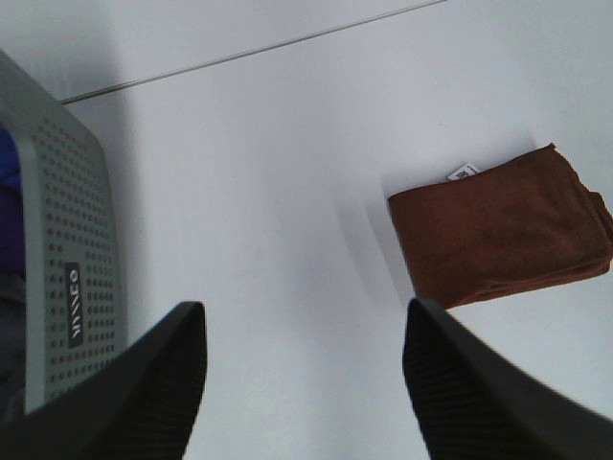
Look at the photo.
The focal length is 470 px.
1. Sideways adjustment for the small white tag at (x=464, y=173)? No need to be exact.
right: 15 centimetres
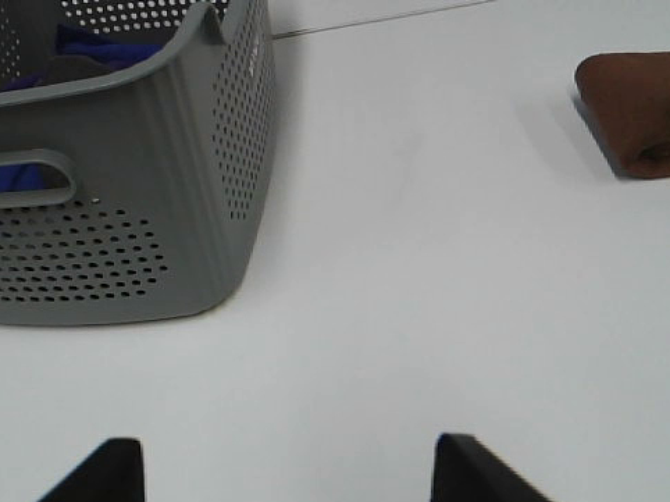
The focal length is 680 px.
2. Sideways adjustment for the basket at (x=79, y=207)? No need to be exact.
left: 11 centimetres
